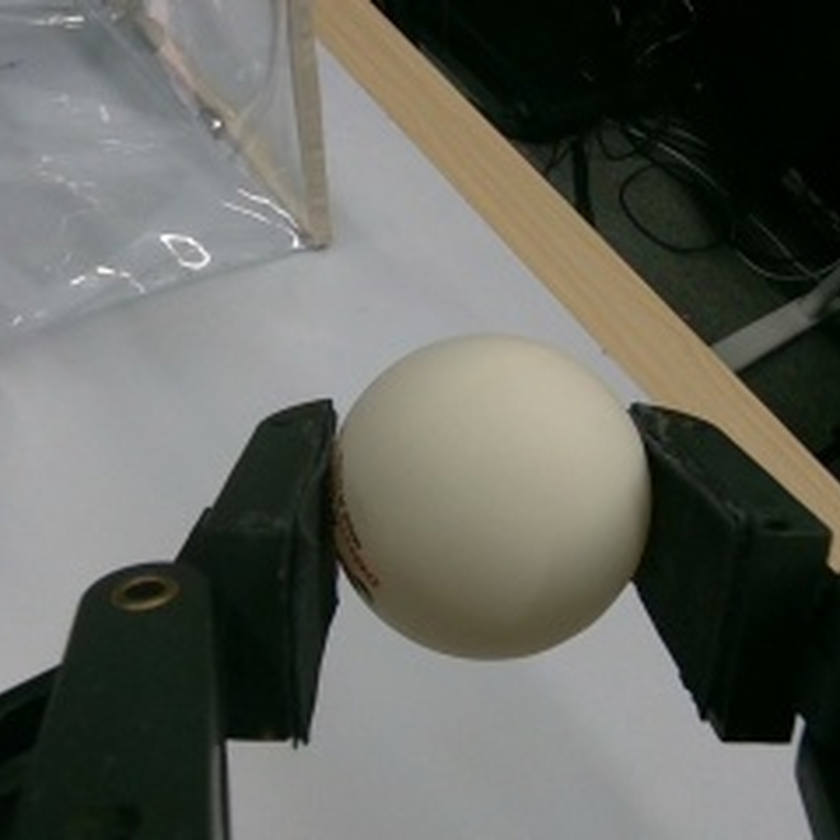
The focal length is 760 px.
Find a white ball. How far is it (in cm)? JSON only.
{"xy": [488, 463], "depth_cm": 8.3}
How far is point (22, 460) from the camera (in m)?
0.277
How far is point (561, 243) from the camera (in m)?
0.480
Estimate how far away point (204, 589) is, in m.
0.068
